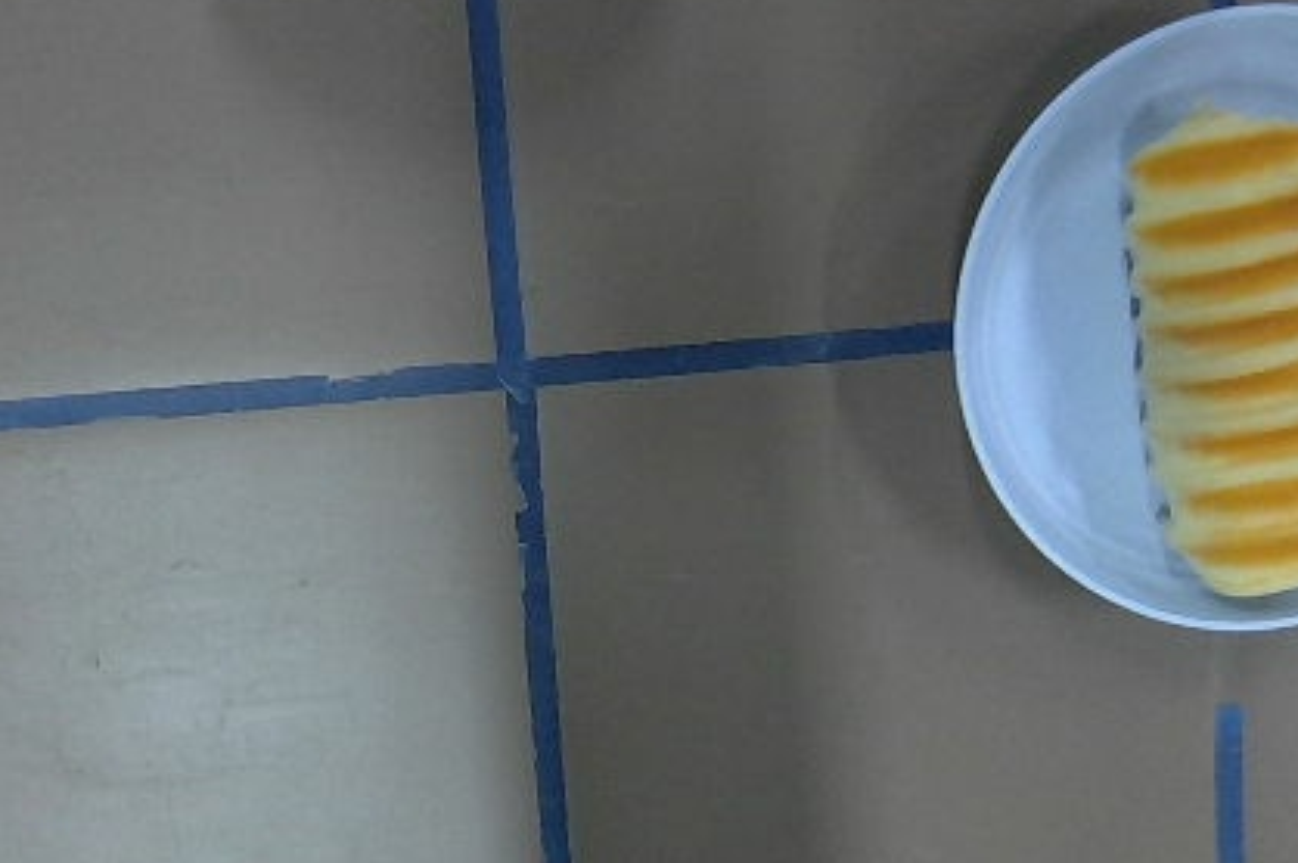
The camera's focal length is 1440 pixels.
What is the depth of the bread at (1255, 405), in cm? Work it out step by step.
True span ≈ 15.3 cm
Endpoints: (1221, 114), (1278, 592)
Span in the image = √((1278 − 1221)² + (592 − 114)²) = 481 px
Depth = focal length × true span ÷ span in the image = 1440 × 15.3 ÷ 481 = 45.8 cm
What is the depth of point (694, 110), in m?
0.473
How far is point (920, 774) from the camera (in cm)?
50.7
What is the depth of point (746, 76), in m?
0.472
